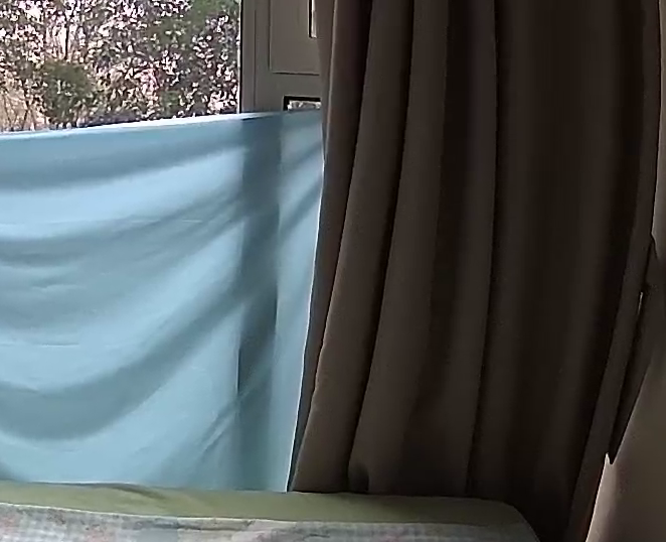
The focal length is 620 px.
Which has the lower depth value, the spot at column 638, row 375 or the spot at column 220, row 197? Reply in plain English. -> Between the spot at column 638, row 375 and the spot at column 220, row 197, the one closer to the camera is the spot at column 638, row 375.
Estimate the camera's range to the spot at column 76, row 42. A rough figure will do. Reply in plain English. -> From where the picture was taken, the spot at column 76, row 42 is about 1067 mm away.
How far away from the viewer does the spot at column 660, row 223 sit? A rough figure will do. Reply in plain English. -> The z-distance from the camera to the spot at column 660, row 223 is 926 mm.
